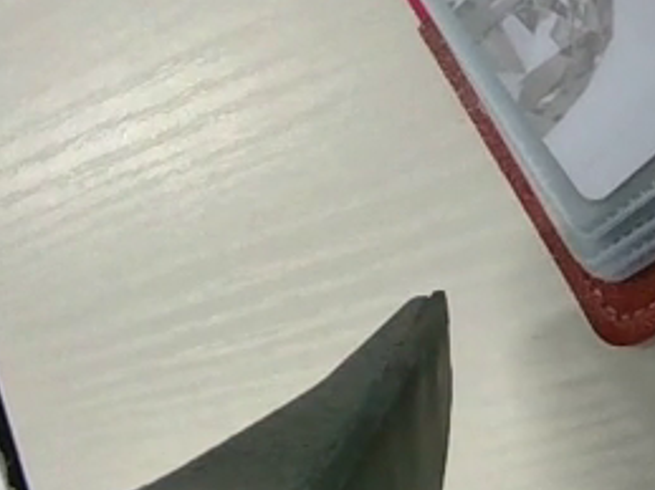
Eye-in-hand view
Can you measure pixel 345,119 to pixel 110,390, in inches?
Approx. 3.1 in.

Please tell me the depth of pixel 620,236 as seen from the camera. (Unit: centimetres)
Approx. 14.3 cm.

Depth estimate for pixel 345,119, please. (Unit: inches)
Approx. 7.2 in.

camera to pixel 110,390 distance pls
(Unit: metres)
Approx. 0.227 m.

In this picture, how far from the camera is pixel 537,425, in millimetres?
Approx. 166 mm.

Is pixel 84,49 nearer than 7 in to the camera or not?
No.

